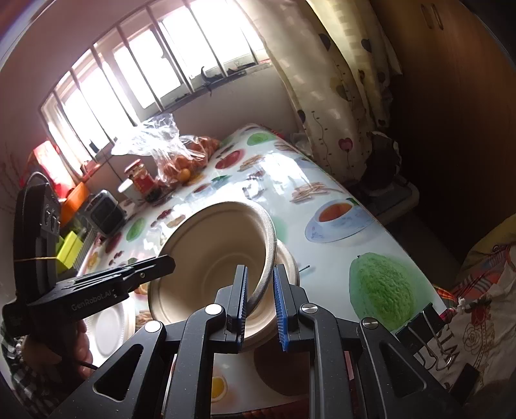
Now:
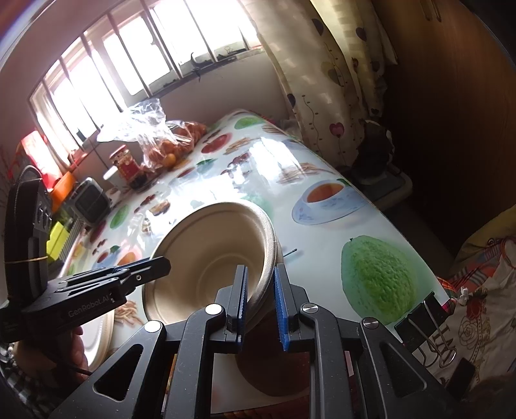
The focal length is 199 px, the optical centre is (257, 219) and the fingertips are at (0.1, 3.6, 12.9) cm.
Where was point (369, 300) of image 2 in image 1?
[373, 310]
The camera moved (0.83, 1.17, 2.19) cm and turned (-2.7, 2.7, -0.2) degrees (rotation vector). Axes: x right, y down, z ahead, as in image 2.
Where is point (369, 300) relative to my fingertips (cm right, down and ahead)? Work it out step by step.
Match in image 1: (373, 310)
Lens distortion: too large to triangulate
Depth by eye ≈ 13.9 cm
Right of the camera ≈ 9.5 cm
Down from the camera ≈ 6.9 cm
Offset = (right, down, depth) - fingertips = (9.5, 6.9, 13.9) - (0.1, 3.6, 12.9) = (9.4, 3.3, 1.0) cm
Would closing now pinch that exact spot? no
